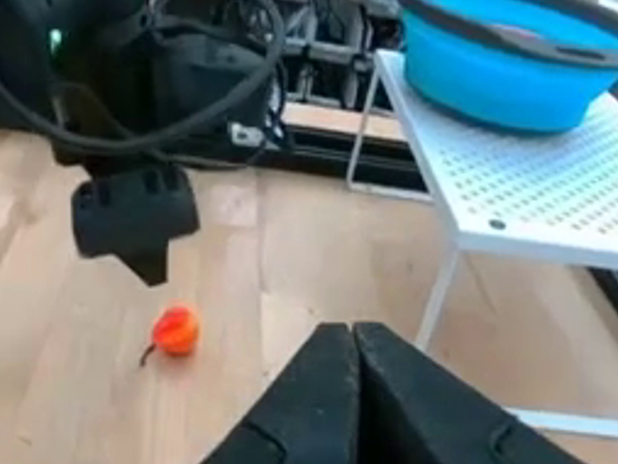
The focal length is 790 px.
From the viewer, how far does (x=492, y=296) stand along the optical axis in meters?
0.648

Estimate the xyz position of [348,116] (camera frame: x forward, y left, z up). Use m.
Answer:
(0.878, -0.042, 0.129)

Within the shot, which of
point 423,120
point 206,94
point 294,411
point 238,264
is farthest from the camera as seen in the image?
point 238,264

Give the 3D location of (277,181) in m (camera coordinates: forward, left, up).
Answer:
(0.744, 0.031, 0.047)

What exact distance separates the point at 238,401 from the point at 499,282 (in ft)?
0.925

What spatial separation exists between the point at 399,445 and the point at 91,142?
0.287 m

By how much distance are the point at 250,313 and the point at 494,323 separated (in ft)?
0.633

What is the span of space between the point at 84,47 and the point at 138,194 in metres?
0.070

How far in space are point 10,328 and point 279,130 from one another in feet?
1.222

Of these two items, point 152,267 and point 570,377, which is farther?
point 570,377

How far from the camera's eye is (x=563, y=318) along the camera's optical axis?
0.640 m

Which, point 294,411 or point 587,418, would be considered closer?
point 294,411

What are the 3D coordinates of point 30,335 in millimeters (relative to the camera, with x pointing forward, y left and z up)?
(489, 175, -65)

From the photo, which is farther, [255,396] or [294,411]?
[255,396]

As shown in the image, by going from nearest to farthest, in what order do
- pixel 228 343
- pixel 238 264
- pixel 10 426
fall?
pixel 10 426, pixel 228 343, pixel 238 264

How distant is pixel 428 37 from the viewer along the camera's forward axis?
555mm

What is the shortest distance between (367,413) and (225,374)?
0.426m

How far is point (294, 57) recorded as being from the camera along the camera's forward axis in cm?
224.9

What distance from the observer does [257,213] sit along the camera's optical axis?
0.685 metres

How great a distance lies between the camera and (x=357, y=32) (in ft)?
7.549

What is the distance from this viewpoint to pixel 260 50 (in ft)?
1.325

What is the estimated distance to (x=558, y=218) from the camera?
0.473 m

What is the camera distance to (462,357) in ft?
1.870
